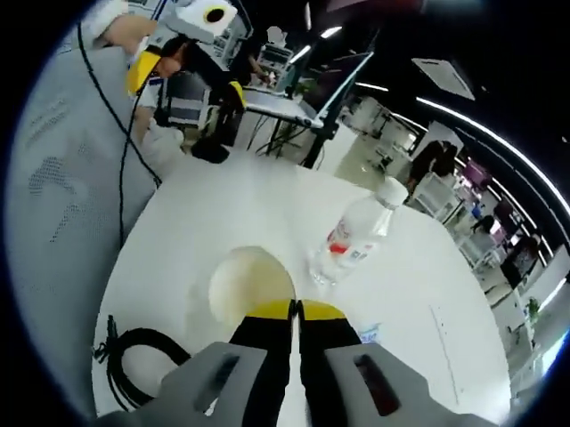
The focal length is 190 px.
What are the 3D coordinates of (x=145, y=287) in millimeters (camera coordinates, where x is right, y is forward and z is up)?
(-175, 159, -84)

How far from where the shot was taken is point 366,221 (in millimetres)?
196

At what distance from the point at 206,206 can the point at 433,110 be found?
615.3cm

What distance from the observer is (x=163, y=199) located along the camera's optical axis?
0.864ft

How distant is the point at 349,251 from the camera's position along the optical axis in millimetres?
211

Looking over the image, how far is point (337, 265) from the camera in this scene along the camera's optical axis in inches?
9.03

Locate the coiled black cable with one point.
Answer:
(142, 369)

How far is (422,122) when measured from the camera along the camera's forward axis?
398.6 centimetres

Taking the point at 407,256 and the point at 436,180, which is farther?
the point at 436,180

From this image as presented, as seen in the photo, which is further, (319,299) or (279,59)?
(279,59)

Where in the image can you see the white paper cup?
(250, 285)

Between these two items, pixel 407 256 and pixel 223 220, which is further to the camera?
pixel 407 256

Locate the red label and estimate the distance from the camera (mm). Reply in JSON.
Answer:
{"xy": [338, 247], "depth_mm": 222}

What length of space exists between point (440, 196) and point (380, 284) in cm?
278.0

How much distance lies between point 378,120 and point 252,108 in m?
5.548

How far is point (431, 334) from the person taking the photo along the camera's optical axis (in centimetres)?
24.7

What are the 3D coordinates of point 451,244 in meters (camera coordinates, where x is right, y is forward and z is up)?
(0.766, 0.674, -0.133)

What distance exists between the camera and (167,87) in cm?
96.7

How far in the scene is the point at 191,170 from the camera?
348 mm

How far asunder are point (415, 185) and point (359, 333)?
3.344 meters
